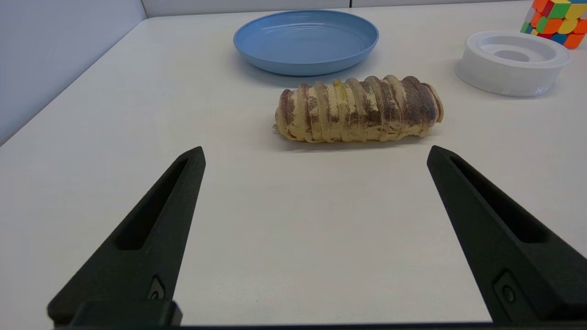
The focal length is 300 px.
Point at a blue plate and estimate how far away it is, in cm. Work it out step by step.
Pixel: (298, 42)
Endpoints: (234, 43), (376, 43)
Apparent span = 376 - 234 = 142 px
Real span ≈ 19.5 cm
Depth = focal length × real span / apparent span = 300 × 19.5 / 142 = 41.2 cm
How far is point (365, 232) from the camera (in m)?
0.20
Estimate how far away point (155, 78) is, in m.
0.39
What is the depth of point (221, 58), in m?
0.43
